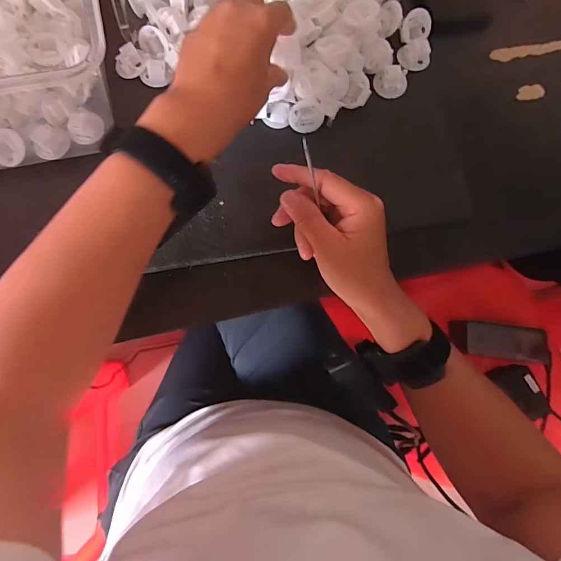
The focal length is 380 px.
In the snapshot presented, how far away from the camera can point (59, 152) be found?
32.5 centimetres

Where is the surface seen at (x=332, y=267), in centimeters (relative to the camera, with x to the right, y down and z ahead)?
(4.0, -1.2, 31.3)

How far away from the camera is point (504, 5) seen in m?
0.452

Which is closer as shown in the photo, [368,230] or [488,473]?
[368,230]

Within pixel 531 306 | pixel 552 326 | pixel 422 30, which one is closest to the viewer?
pixel 422 30

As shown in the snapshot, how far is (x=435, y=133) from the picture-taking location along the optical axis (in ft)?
1.243

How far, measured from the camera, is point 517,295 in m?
0.714

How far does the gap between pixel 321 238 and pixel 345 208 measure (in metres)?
0.029

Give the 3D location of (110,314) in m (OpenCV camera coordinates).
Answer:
(-0.104, 0.020, 0.223)

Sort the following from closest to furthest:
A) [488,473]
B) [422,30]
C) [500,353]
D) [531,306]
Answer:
[488,473]
[422,30]
[500,353]
[531,306]

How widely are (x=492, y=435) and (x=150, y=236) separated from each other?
31.9 cm

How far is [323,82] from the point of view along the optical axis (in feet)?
1.163

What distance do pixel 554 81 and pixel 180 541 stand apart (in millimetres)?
576

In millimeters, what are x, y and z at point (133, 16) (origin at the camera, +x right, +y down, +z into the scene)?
(-148, -266, 347)

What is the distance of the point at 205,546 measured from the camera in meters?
0.240

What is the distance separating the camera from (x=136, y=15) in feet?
1.141

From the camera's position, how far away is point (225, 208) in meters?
0.351

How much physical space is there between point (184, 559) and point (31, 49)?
413 millimetres

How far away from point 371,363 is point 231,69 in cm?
26.0

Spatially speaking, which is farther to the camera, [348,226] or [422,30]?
[422,30]

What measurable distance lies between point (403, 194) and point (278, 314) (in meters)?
0.195

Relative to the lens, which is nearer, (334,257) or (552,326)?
(334,257)

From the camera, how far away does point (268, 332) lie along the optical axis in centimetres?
47.7
